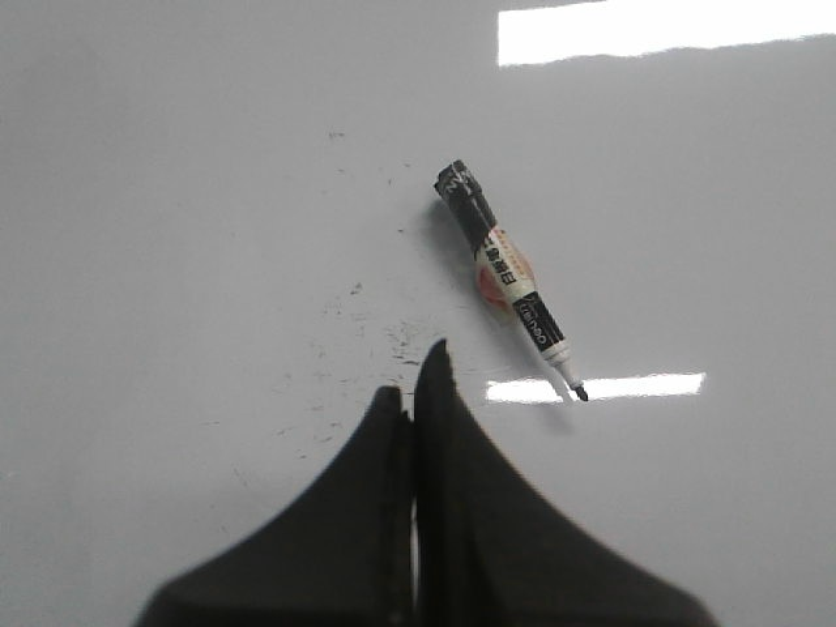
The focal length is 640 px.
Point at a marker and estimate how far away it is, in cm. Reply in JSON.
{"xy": [503, 271], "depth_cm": 32.4}
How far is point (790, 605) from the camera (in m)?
0.307
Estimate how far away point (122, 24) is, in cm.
38.9
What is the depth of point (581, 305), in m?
0.345
